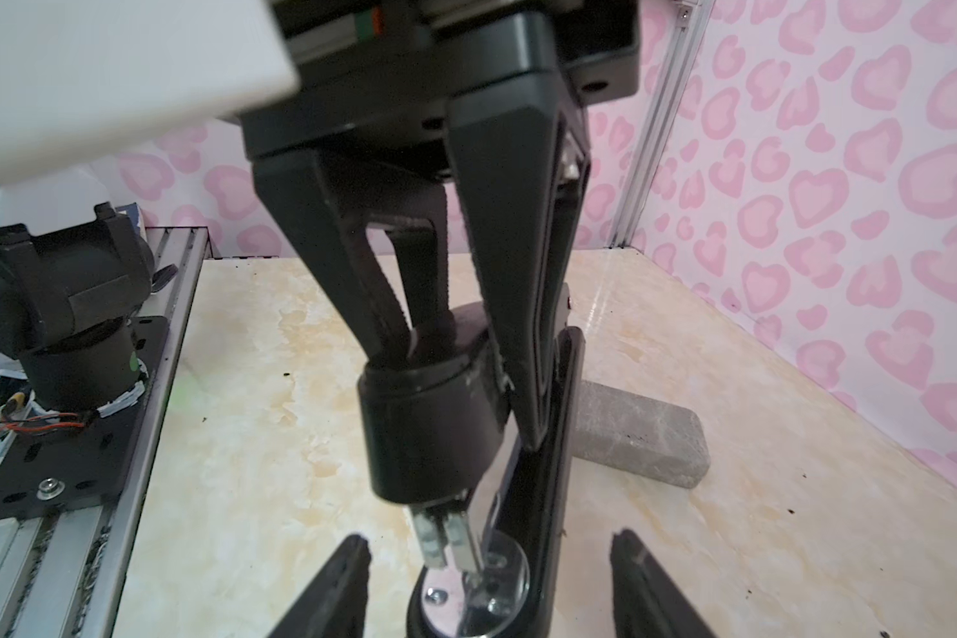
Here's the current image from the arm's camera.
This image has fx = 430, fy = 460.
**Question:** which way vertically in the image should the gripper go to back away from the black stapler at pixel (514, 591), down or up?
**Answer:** up

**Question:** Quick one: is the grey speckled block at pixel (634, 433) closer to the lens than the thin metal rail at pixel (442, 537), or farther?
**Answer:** farther

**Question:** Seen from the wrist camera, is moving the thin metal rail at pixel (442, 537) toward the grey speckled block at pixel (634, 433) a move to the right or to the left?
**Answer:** right

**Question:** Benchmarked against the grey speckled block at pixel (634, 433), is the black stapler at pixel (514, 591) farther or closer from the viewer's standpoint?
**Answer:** closer

